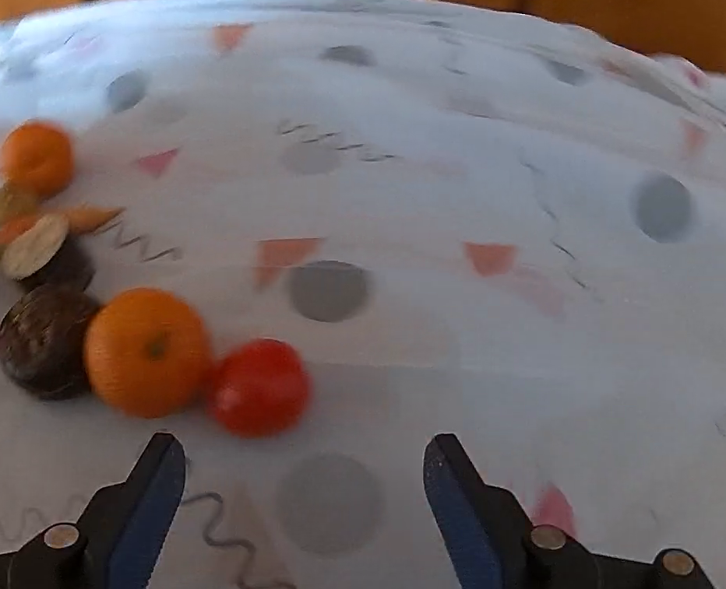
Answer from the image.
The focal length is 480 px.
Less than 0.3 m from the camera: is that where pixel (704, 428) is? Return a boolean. True
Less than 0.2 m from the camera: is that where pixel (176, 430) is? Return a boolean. True
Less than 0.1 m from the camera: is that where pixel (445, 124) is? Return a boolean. False
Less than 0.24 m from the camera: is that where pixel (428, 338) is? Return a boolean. True
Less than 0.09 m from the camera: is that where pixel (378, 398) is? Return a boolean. False
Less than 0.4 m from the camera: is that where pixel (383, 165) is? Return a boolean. True
